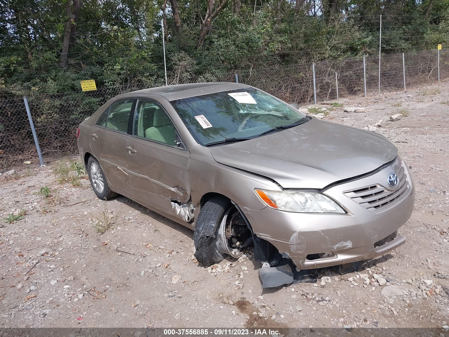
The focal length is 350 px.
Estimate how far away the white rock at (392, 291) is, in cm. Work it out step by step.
Edge pixels: (380, 293), (408, 291)
Actual size ≈ 22.5 cm
Size in pixels = sqrt((408 - 380)^2 + (293 - 291)^2) = 28 px
Depth = focal length * actual size / size in pixels = 350 * 22.5 / 28 = 281.2 cm
